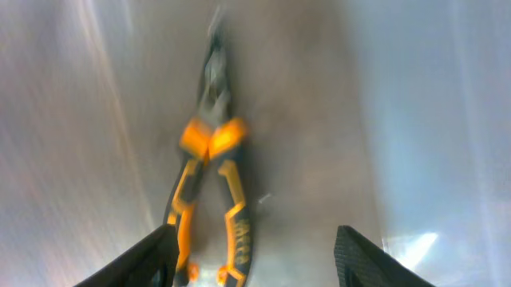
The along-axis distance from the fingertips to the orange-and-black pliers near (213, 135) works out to 87 millimetres.
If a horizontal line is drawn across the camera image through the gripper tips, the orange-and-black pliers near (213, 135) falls above it.
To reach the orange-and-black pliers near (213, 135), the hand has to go left.
